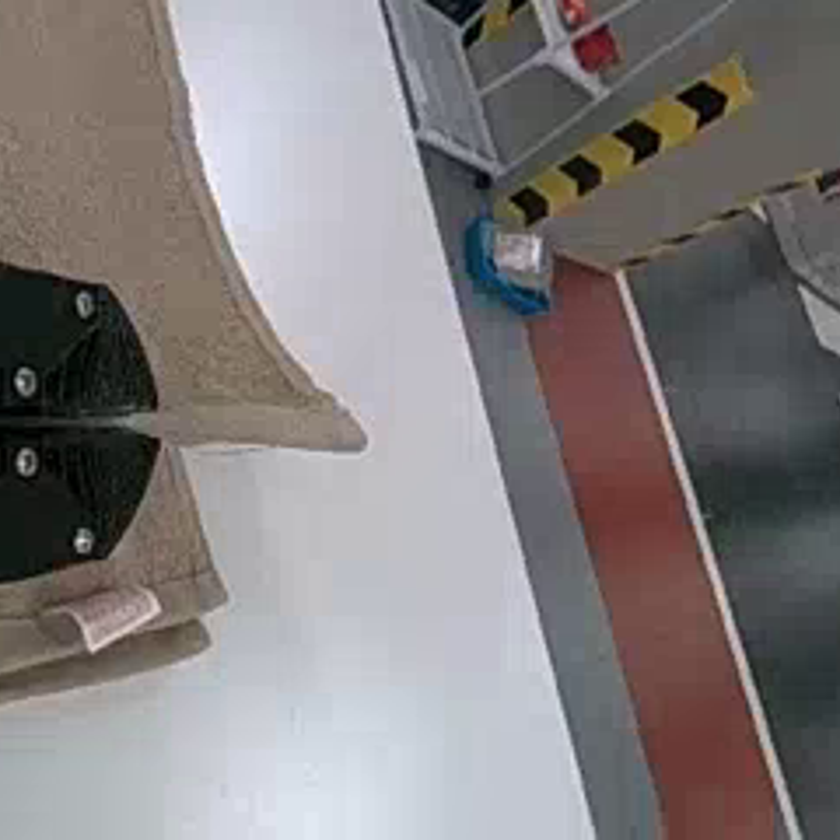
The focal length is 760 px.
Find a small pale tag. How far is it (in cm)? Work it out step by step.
Position in the image: (110, 614)
Opposite edges: (57, 636), (160, 602)
Size in the image = sqrt((160 - 57)^2 + (636 - 602)^2) = 108 px
Actual size ≈ 3.3 cm
Depth = focal length * actual size / size in the image = 760 * 3.3 / 108 = 23.2 cm
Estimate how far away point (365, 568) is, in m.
0.372
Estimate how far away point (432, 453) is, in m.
0.438
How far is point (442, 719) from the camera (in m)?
0.373
